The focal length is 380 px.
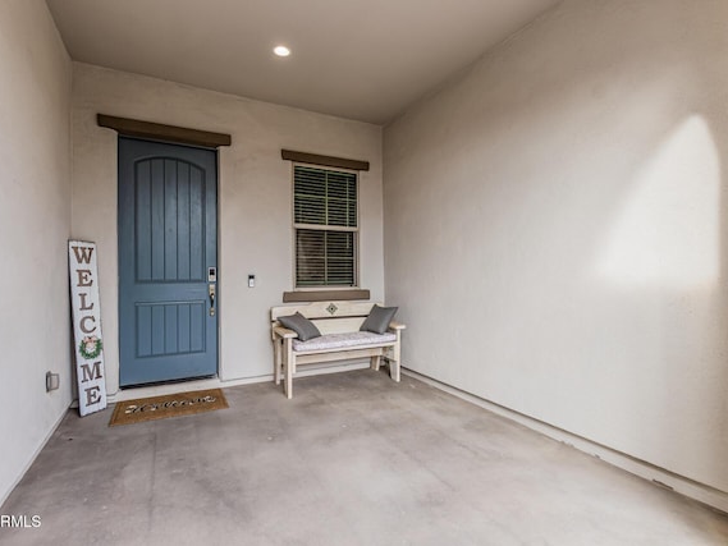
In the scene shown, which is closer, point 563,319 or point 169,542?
point 169,542

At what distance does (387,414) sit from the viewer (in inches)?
125

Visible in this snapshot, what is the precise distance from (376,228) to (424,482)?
10.6 ft

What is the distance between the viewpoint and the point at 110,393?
3.44 metres

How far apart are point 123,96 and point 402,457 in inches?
155

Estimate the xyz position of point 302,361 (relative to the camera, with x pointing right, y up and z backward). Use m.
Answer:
(-0.62, -0.89, -3.81)

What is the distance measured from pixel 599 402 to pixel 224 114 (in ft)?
13.6

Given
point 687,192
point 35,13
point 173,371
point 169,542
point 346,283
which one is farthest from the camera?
point 346,283

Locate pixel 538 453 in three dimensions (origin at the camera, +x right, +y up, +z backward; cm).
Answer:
(114, -118, -249)

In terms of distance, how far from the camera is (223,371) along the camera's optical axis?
3.90 m

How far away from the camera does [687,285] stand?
201cm

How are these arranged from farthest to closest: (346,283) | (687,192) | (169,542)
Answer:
(346,283), (687,192), (169,542)

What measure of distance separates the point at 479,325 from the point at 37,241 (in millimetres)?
3327

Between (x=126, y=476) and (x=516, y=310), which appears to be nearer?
(x=126, y=476)

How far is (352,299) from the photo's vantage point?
15.2 ft

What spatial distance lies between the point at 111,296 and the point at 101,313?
0.18m

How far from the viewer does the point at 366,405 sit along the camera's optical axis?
3.37 m

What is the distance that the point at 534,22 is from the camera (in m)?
2.86

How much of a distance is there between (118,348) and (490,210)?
359 centimetres

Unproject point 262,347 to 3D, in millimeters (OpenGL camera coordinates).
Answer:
(-1097, -805, -4096)

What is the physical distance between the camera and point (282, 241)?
424cm

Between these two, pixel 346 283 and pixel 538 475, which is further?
pixel 346 283

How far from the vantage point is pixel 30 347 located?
228cm
